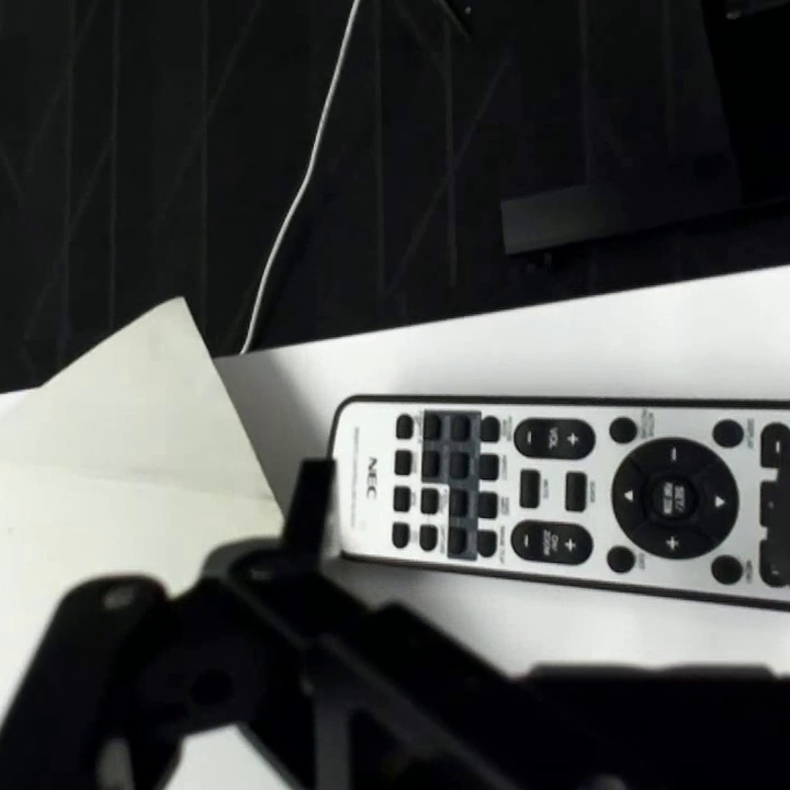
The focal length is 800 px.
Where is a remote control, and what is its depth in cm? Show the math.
Location: (572, 492)
Edges: (711, 599), (714, 402)
Apparent size = √((714 − 711)² + (599 − 402)²) = 197 px
Real size ≈ 4.6 cm
Distance = focal length × real size ÷ apparent size = 800 × 4.6 ÷ 197 = 18.7 cm
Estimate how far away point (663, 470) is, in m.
0.194
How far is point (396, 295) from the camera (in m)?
1.034
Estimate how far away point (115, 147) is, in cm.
129.8
